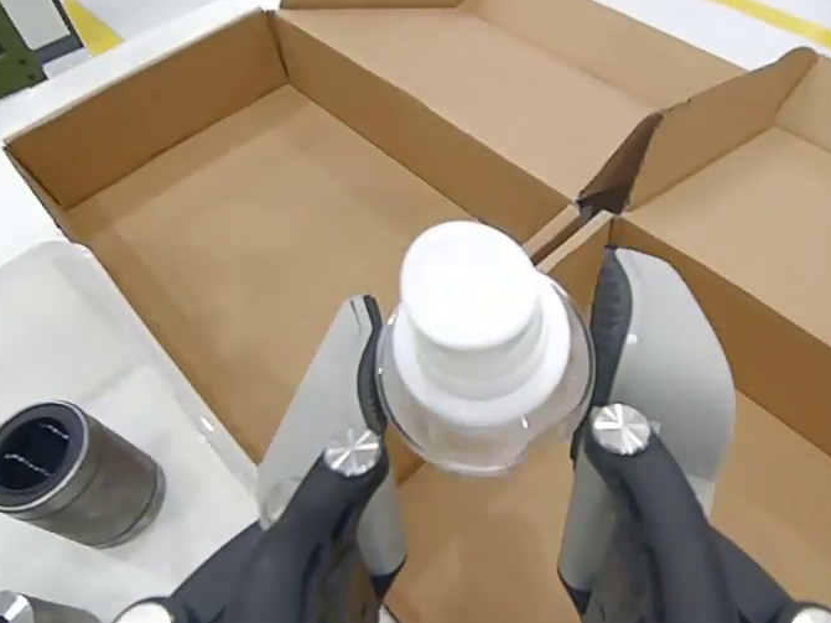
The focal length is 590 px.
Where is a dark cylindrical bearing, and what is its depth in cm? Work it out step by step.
Position in the image: (29, 453)
Endpoints: (51, 531), (93, 419)
Span in pixels = sqrt((93 - 51)^2 + (531 - 419)^2) = 120 px
Actual span ≈ 5.3 cm
Distance = focal length * actual span / span in pixels = 590 * 5.3 / 120 = 26.1 cm
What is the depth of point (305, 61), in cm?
46.0
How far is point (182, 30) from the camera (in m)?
0.558
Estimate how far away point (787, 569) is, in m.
0.276
